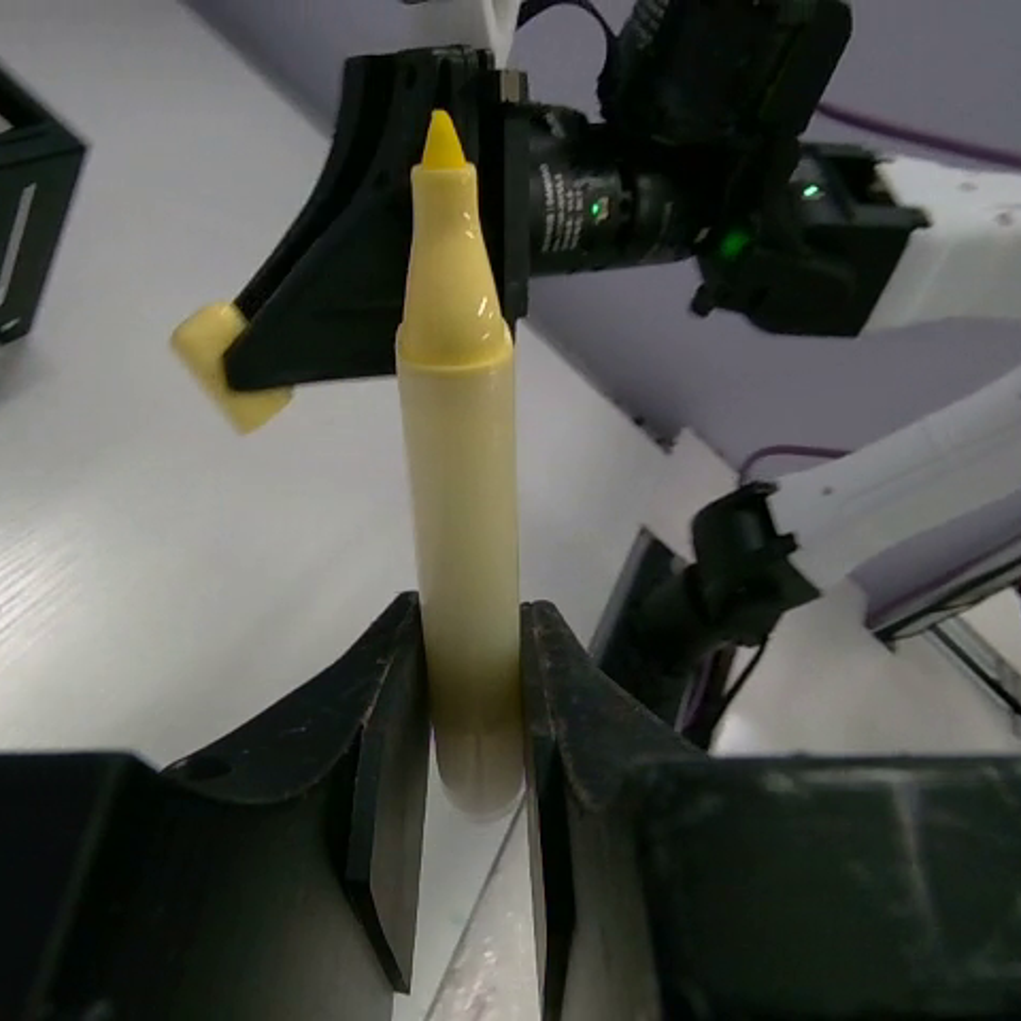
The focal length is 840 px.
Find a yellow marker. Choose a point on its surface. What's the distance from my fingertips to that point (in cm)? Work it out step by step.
Where the fingertips would meet: pixel (477, 613), depth ≈ 14.9 cm
Yellow marker: pixel (454, 345), depth ≈ 10.1 cm
Forward = object depth - fingertip depth = 10.1 - 14.9 = -4.8 cm
Right of the fingertips ≈ -0.1 cm
Down from the fingertips ≈ -3.8 cm
Distance = √(forward² + right² + down²) = √((-4.8)² + (-0.1)² + (-3.8)²) = 6.1 cm
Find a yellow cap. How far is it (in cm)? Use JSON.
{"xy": [445, 154], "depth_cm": 9.6}
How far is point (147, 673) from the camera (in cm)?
39.4
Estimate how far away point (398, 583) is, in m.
0.521
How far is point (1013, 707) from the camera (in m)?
0.977
